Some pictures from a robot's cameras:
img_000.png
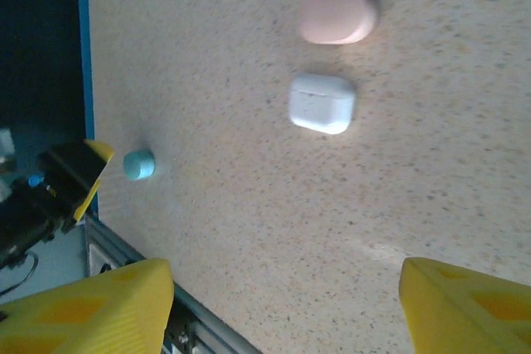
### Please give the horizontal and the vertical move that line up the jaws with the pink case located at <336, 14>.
right: 1.5 inches; up: 2.0 inches

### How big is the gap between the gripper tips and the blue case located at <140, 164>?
17.2 inches

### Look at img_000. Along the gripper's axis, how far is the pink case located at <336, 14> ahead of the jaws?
7.5 inches

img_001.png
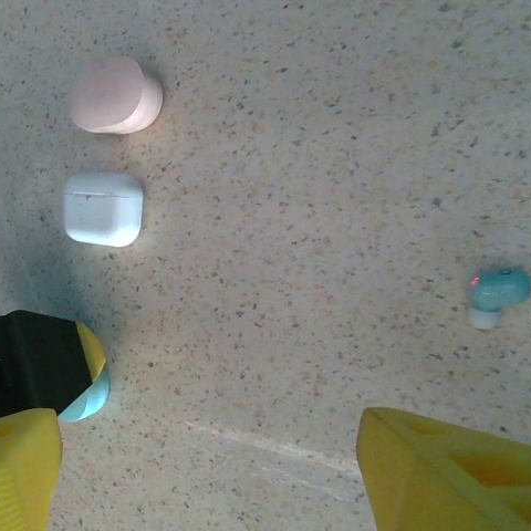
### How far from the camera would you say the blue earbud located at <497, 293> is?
6.7 inches

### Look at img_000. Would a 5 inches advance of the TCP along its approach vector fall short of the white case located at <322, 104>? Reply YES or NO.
YES

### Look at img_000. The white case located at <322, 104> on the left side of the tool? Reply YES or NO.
NO

